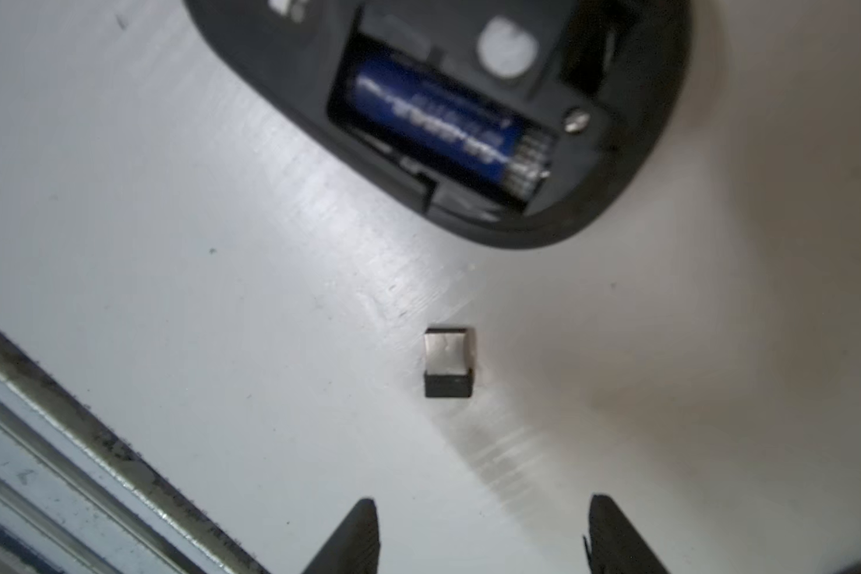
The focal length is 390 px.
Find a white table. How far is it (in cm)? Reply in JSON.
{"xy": [757, 321], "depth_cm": 10.9}
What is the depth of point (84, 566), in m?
0.15
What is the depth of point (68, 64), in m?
0.10
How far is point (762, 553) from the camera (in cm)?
13.7
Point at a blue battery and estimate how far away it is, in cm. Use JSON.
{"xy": [441, 123], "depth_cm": 7.9}
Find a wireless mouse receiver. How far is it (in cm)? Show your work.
Pixel: (450, 361)
Edge pixels: (449, 326), (449, 398)
Size in pixels = 398 - 326 = 72 px
Physical size ≈ 2.0 cm
Depth = focal length · physical size / size in pixels = 390 · 2.0 / 72 = 10.8 cm
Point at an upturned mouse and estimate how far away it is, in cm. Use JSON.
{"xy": [247, 50], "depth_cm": 7.7}
